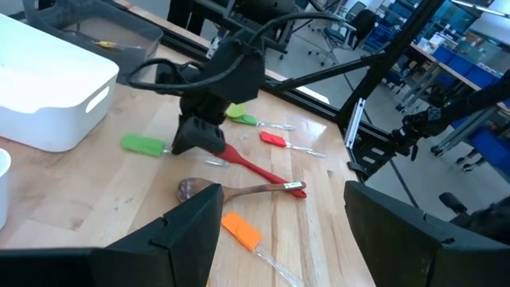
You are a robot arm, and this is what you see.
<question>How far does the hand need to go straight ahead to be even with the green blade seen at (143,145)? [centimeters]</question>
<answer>27.4 centimeters.</answer>
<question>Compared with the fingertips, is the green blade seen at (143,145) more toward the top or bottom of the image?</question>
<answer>Top.</answer>
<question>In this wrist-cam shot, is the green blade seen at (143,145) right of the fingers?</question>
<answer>No.</answer>
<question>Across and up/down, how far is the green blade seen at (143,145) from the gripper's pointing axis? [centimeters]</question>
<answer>Left by 18.5 centimeters, then down by 7.9 centimeters.</answer>
